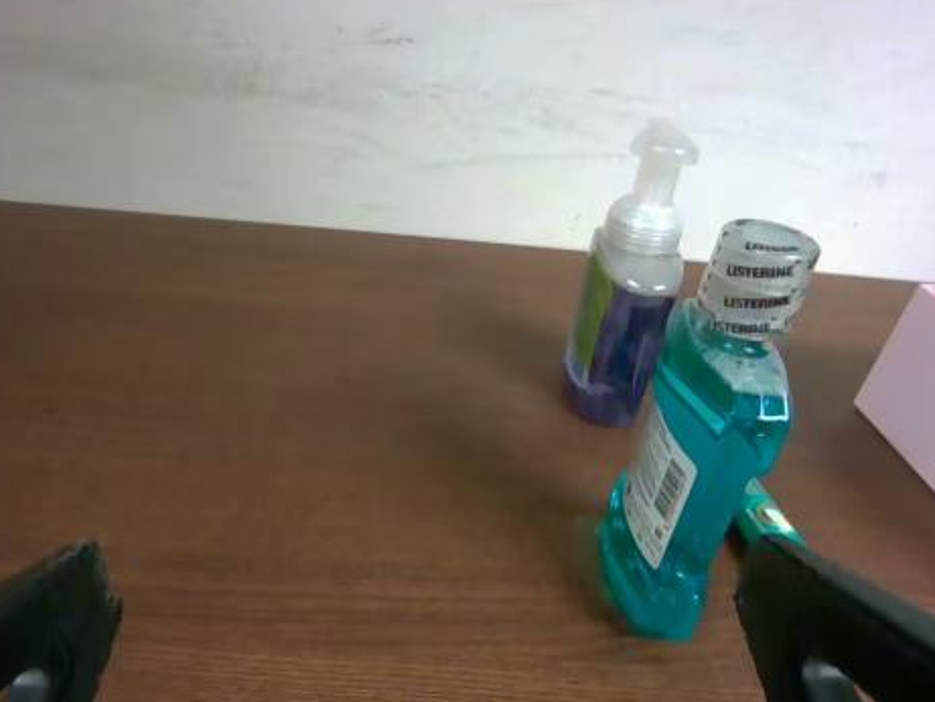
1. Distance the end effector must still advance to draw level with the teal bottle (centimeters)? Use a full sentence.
The axial distance from the jaws to the teal bottle is 12.1 centimetres.
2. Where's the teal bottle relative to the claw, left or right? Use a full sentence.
In the photo, the teal bottle is found to the right of the gripper.
